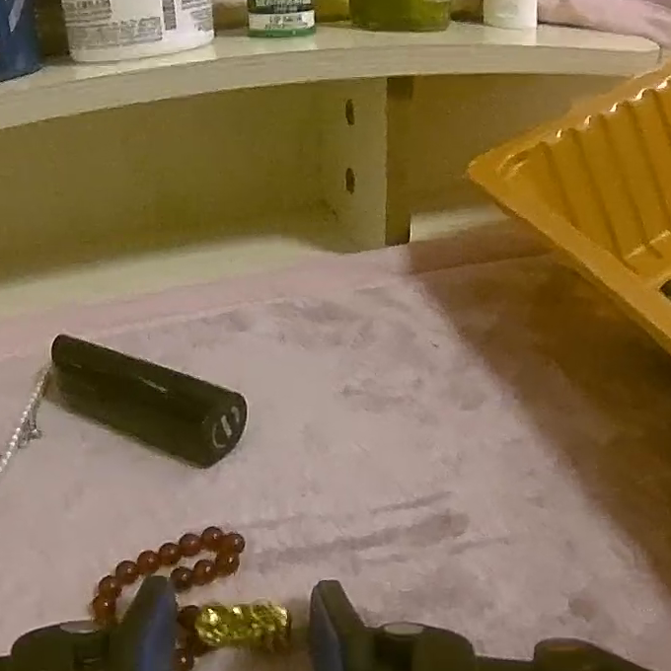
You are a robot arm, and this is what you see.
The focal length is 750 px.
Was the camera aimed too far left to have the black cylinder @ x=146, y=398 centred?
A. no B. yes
A
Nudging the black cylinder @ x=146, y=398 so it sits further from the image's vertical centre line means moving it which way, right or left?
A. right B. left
B
